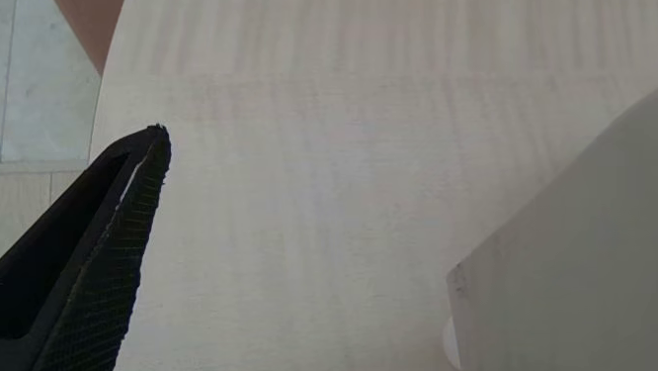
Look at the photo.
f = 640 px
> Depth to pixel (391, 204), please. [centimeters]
approx. 23 centimeters
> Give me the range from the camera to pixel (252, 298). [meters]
approx. 0.21 meters
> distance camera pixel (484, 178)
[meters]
approx. 0.23 meters
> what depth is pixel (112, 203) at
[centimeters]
approx. 10 centimeters
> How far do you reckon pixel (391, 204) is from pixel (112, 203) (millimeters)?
approx. 136 millimeters
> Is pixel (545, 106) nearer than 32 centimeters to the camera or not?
yes
